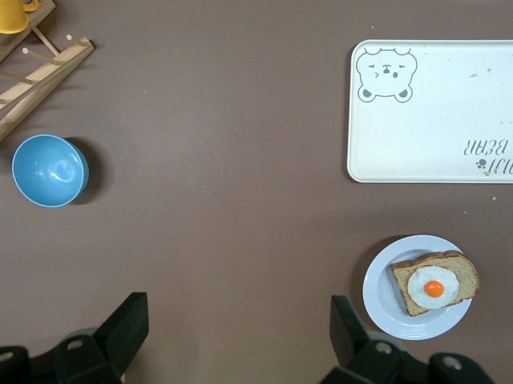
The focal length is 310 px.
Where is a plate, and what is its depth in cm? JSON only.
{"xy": [385, 307], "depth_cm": 62.9}
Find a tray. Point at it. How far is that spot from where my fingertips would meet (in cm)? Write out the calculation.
Where the fingertips would meet: pixel (239, 312), depth ≈ 16.4 cm
Tray: pixel (431, 111), depth ≈ 59.8 cm
Ahead = object depth − fingertip depth = 59.8 − 16.4 = 43.4 cm
Right of the fingertips ≈ 34.5 cm
Down from the fingertips ≈ -22.5 cm
Total distance = √(ahead² + right² + down²) = √(43.4² + 34.5² + (-22.5)²) = 59.8 cm
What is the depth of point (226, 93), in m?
0.600
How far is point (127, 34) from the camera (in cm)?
58.9
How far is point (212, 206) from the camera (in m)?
0.629
